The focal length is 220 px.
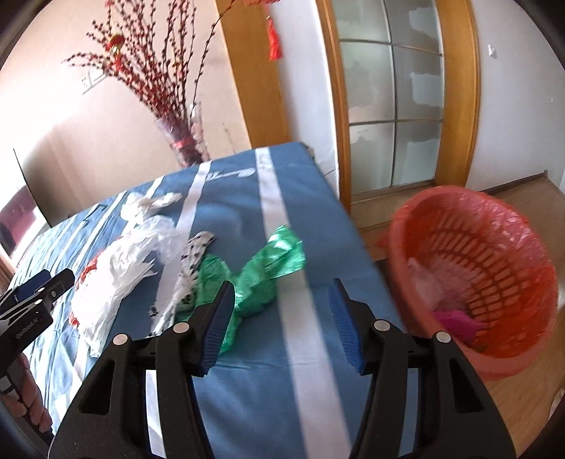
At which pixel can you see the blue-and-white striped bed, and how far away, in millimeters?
(247, 371), 136 millimeters

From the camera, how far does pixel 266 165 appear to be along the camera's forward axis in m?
0.391

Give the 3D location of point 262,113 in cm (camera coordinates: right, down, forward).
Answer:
(-7.5, -44.0, 74.5)

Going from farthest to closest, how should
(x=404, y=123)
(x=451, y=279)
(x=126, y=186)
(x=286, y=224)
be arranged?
(x=404, y=123)
(x=126, y=186)
(x=451, y=279)
(x=286, y=224)

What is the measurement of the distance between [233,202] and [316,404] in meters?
0.272

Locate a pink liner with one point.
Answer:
(477,275)

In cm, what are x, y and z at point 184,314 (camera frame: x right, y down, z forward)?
(-8.8, 7.7, 17.2)

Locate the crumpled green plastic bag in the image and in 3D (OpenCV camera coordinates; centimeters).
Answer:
[261, 275], at (-1.6, 3.7, 16.9)

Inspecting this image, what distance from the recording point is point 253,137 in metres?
0.803

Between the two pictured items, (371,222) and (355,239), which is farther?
(371,222)

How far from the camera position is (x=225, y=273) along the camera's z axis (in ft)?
0.647

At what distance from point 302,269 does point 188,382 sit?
0.161m

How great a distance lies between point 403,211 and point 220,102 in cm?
75.4

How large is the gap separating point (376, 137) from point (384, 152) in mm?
130

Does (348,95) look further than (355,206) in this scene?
No

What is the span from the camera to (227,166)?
0.422m

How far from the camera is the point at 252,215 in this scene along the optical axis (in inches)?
11.02

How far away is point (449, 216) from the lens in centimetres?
27.8

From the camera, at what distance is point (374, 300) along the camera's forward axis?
0.163 m

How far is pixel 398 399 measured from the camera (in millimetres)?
38
